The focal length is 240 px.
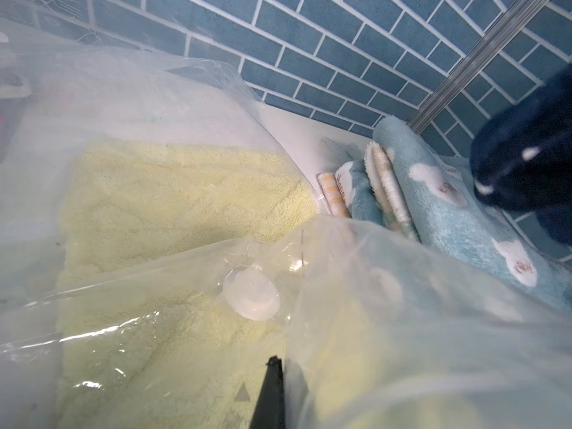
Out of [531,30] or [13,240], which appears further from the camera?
[531,30]

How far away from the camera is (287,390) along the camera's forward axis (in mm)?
73

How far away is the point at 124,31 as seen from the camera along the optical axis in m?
0.349

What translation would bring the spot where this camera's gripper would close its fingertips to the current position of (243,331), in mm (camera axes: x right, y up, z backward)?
(-34, -35, -101)

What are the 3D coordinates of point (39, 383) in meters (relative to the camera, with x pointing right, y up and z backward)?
(-0.152, -0.097, -0.140)

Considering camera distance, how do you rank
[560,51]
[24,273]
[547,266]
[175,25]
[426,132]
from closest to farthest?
[24,273]
[547,266]
[175,25]
[560,51]
[426,132]

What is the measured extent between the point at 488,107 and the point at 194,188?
63.2 centimetres

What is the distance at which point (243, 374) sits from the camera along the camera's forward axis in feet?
0.575

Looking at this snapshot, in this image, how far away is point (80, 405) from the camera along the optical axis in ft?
0.462

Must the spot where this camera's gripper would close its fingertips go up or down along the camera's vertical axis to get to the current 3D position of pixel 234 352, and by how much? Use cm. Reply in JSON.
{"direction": "down", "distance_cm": 4.6}

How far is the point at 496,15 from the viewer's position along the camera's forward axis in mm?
494

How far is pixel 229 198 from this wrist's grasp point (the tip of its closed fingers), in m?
0.169

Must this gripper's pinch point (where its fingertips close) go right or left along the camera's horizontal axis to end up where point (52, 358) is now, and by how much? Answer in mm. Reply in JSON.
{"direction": "left", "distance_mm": 149}

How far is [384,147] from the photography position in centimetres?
31.7

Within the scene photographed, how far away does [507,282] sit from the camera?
0.250 metres

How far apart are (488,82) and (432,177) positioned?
43.1 cm

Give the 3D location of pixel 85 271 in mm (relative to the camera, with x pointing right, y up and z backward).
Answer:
(-149, -40, -175)

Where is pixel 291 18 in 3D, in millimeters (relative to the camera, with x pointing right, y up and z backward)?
(9, 291, -398)

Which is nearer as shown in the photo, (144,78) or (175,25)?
(144,78)

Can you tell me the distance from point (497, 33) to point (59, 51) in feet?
2.448

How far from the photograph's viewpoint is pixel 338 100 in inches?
21.30

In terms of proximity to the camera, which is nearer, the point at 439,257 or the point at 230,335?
the point at 230,335

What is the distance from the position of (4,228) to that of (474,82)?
787 mm

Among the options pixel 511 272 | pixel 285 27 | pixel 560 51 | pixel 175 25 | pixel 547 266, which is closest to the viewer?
pixel 511 272

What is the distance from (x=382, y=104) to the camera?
58.3 cm

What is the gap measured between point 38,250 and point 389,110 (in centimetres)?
66.7

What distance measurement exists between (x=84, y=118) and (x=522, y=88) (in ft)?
2.379
